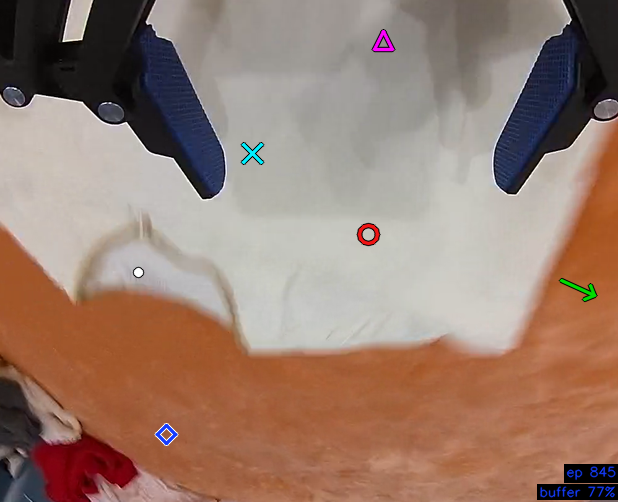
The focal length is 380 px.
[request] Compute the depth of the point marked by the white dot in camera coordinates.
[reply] Depth: 29.9 cm.
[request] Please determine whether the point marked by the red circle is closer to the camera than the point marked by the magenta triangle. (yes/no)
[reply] No.
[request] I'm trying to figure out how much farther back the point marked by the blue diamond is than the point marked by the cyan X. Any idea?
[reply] by 40.0 cm
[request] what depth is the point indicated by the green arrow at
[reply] The depth is 20.0 cm.
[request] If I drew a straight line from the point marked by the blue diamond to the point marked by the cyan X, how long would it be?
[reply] The distance is about 59.3 cm.
